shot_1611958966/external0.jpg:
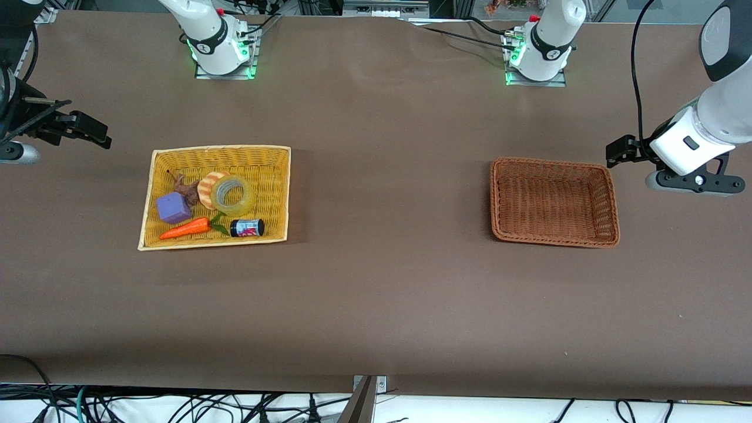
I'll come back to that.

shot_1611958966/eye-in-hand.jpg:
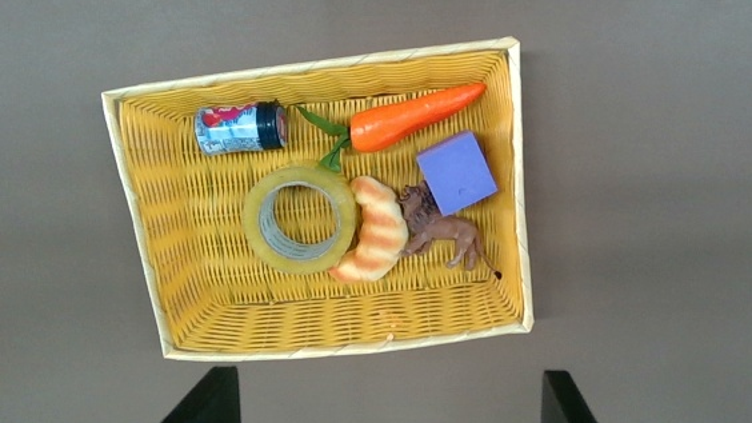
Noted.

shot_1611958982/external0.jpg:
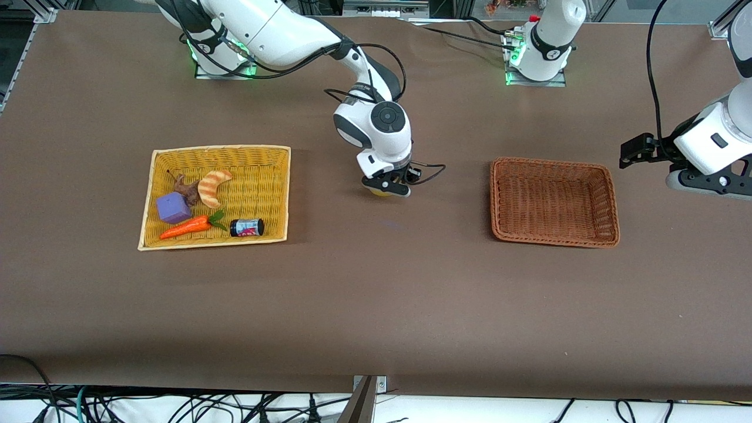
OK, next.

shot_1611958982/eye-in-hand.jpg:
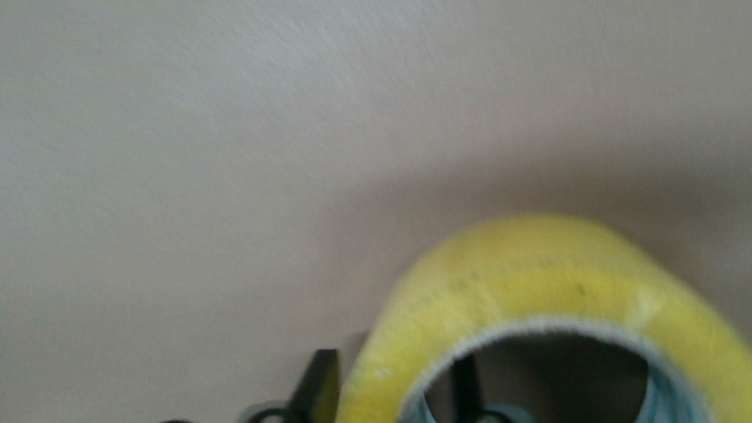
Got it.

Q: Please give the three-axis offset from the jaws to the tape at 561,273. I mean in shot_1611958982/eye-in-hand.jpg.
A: You'd move 40 mm right, 47 mm up and 45 mm back.
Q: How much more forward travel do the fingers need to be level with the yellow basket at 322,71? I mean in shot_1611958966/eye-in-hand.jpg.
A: Approx. 330 mm.
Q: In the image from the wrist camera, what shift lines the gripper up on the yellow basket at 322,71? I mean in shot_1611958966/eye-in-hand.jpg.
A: Roughly 86 mm left and 136 mm up.
